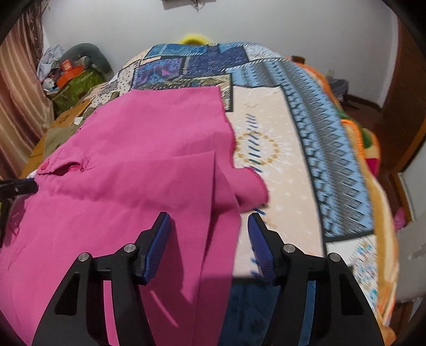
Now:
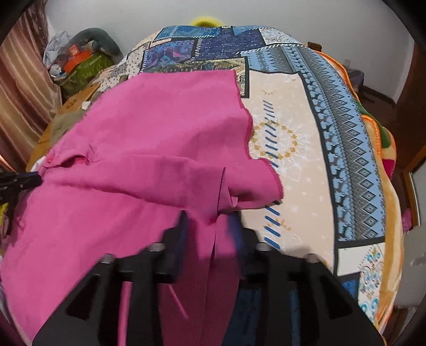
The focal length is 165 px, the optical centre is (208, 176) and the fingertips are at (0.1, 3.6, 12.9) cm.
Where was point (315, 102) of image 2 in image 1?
[295, 111]
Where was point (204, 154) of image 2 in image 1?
[193, 161]
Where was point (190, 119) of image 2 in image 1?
[178, 133]
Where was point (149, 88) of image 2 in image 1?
[140, 104]
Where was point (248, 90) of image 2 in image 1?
[232, 105]
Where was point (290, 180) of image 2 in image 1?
[273, 183]
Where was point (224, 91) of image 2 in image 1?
[209, 106]
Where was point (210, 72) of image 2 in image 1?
[197, 89]
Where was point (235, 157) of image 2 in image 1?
[221, 165]
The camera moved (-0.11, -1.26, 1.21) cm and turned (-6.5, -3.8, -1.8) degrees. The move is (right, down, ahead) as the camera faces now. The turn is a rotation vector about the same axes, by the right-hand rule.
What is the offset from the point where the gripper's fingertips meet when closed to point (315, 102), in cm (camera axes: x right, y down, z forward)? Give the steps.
Match in image 1: (295, 111)
Lens distortion: too large to triangulate
Depth by eye ~ 18.5 cm
Right of the camera ~ 15.8 cm
Down from the camera ~ -10.9 cm
Offset = (right, down, depth) - fingertips = (15.8, -10.9, 18.5) - (0.1, 3.6, 12.9) = (15.7, -14.5, 5.6) cm
Between the fingers? no
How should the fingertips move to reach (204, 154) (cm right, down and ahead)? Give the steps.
Match in image 1: (193, 161)
Lens distortion: small
Without the rotation = (193, 161) rotated by (6.5, 3.8, 1.8) degrees = (205, 142)
Shift in y = 142 - 154 = -12 px
Pixels from centre = 142 - 176 = -34 px
Depth = (focal length * move down - pixels from centre * move ahead) / shift = (165 * (-1.26) - (-34) * 1.21) / (-12) = (-207.9 - (-41.14)) / (-12) = -166.76 / (-12) = 13.9 cm
Right of the camera = (x - centre x) * depth / focal length = (204 - 208) * 13.9 / 165 = -0.3 cm
Down from the camera = (y - centre y) * depth / focal length = (154 - 176) * 13.9 / 165 = -1.9 cm
Offset = (right, down, depth) - fingertips = (-0.3, -1.9, 13.9) - (0.1, 3.6, 12.9) = (-0.4, -5.5, 1.0) cm
Between the fingers? no
